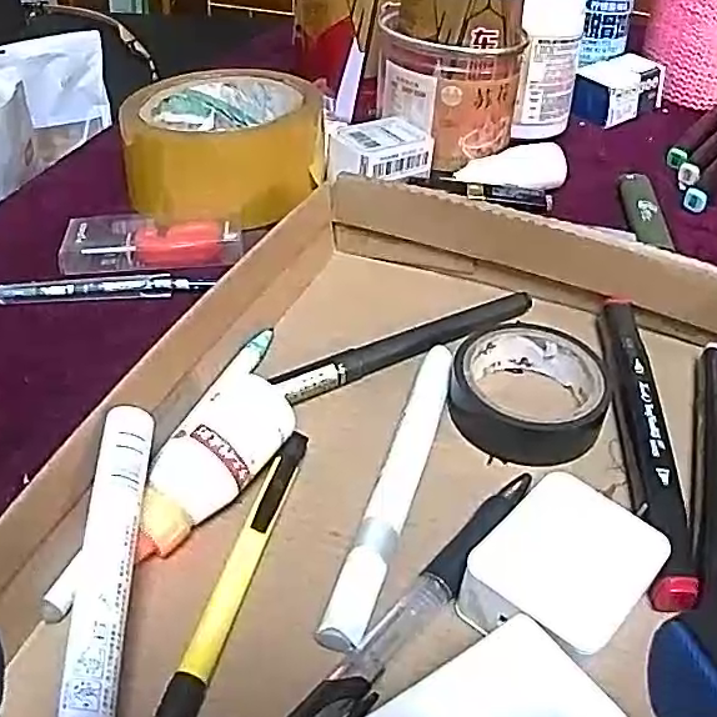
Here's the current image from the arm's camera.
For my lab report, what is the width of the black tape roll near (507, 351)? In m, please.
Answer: approx. 0.056m
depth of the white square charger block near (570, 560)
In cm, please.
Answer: approx. 20.2cm
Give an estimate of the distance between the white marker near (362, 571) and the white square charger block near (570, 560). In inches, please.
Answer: approx. 2.3in
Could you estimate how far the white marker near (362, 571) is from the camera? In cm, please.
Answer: approx. 21.7cm
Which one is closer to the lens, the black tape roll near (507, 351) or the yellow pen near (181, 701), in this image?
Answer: the yellow pen
